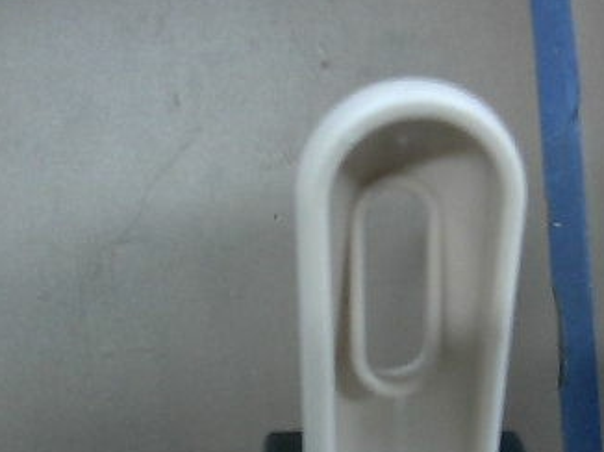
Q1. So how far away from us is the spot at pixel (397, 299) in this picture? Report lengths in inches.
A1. About 8.7 in.

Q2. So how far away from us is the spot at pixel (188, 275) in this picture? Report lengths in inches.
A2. About 8.9 in.

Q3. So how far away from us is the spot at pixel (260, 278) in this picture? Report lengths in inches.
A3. About 8.9 in.

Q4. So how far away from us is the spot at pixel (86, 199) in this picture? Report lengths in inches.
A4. About 9.1 in.

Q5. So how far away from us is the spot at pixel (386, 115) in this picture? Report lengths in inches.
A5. About 4.7 in.

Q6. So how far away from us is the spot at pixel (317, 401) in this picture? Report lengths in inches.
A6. About 5.1 in.

